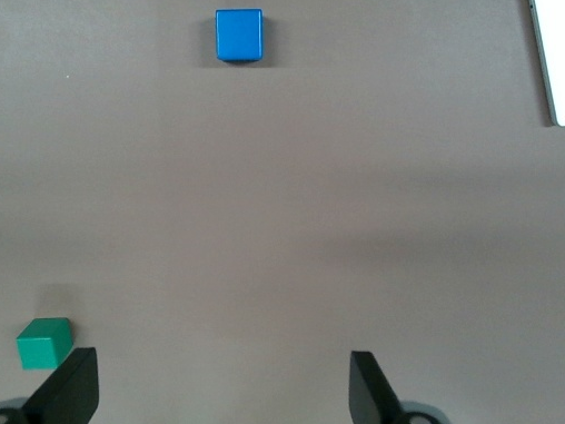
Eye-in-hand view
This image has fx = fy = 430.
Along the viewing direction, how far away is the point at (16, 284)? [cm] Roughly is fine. 57 cm.
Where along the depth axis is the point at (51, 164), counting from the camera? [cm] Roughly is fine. 52 cm.
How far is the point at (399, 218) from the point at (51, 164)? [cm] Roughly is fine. 45 cm.
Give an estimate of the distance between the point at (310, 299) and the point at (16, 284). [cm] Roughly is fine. 41 cm.
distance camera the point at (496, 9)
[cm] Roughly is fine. 50 cm.
